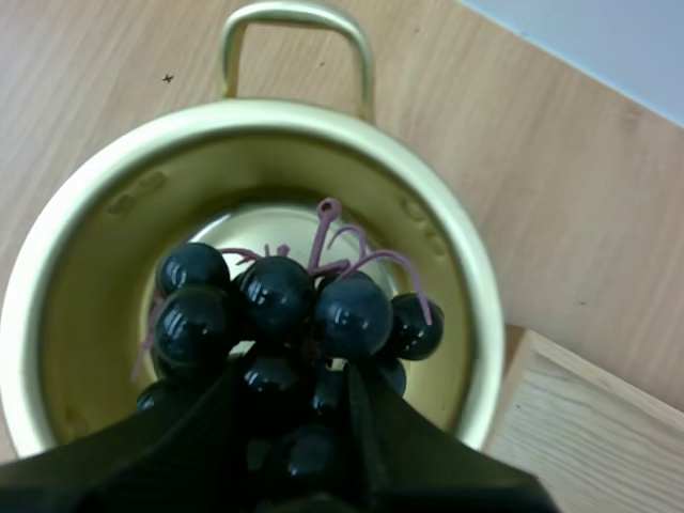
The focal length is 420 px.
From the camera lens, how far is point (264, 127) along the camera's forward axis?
14.2 centimetres

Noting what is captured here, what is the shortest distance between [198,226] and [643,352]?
24.3cm

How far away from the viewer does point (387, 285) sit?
8.28 inches

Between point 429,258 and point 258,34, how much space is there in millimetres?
154

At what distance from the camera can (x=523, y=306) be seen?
0.219 m

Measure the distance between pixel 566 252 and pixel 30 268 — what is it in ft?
0.784

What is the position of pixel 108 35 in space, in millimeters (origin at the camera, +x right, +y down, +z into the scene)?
(-124, -117, 213)

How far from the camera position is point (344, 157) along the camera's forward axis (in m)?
0.150

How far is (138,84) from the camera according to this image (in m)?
0.212

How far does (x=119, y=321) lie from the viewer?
17.9cm

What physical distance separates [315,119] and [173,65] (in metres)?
0.121

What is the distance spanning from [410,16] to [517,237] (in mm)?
135

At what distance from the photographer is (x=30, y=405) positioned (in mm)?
130

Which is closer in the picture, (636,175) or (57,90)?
(57,90)

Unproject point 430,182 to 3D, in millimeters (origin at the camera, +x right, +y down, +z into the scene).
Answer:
(29, -27, 143)

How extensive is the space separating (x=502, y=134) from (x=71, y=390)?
0.757 feet

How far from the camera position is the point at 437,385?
0.523ft

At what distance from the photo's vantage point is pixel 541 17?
8.87 inches

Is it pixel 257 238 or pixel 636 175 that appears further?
pixel 636 175

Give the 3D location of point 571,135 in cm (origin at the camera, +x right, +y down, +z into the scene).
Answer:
(12.5, -7.0, 22.8)
